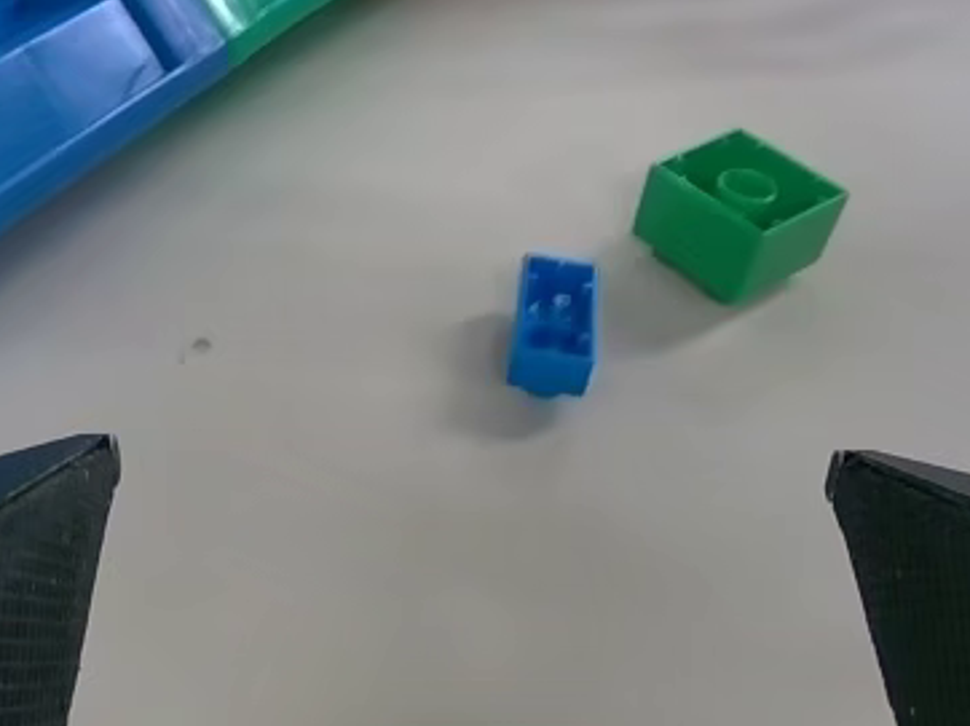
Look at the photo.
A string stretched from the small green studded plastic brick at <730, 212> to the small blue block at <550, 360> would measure 0.054 m.
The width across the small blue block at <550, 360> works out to 0.015 m.
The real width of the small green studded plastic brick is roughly 0.040 m.
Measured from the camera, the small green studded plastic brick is 0.216 m away.
